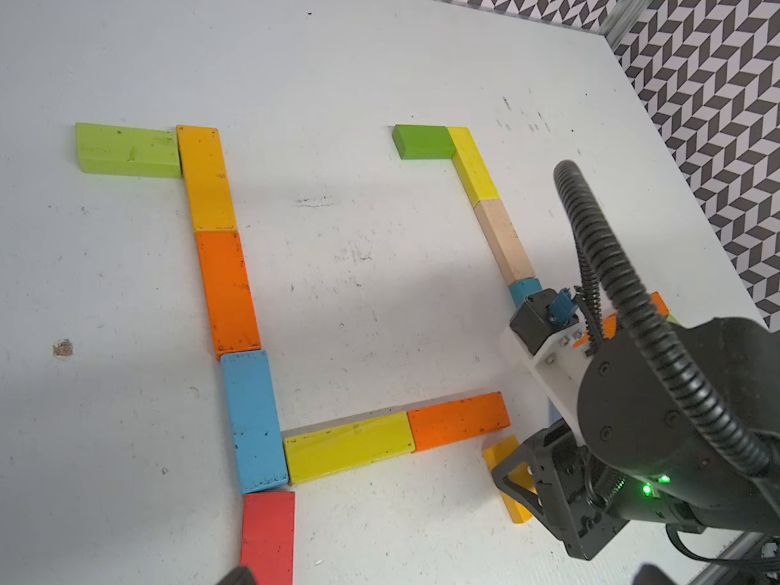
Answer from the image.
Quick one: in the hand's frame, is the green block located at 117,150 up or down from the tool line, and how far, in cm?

5.6 up

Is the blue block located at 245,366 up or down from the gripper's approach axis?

down

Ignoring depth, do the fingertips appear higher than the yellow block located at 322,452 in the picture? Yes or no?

no

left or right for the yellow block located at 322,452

left

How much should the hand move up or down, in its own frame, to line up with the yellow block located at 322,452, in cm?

11.4 down

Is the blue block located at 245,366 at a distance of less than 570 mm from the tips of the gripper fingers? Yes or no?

yes

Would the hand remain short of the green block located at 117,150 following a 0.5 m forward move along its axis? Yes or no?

no

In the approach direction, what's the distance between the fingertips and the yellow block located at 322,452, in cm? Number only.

16.3

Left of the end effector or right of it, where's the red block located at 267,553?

left

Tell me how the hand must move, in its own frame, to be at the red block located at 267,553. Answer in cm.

9.3 left, then 14.1 down, then 11.2 forward

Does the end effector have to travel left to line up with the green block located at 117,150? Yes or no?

yes

